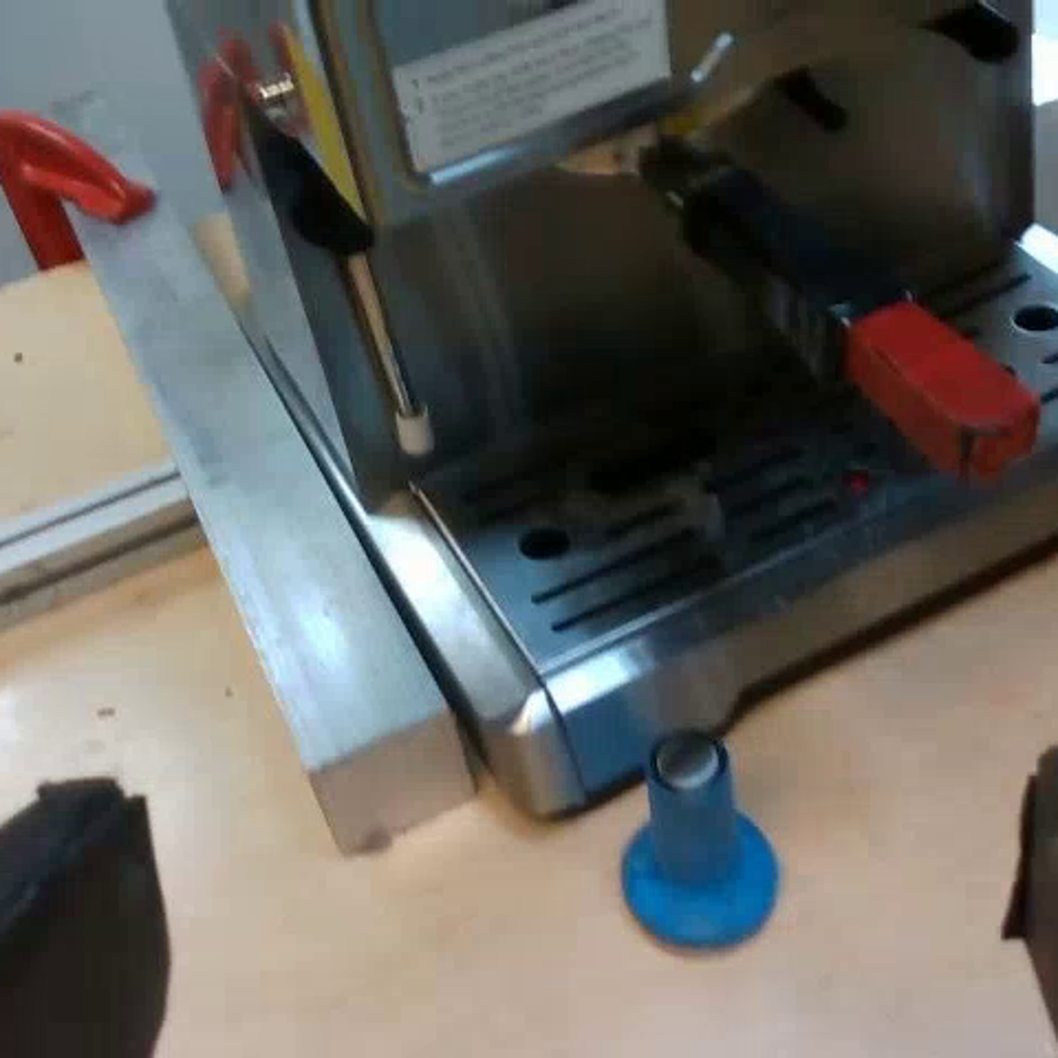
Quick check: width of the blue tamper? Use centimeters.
4.4cm.
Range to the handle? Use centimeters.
34.5cm.
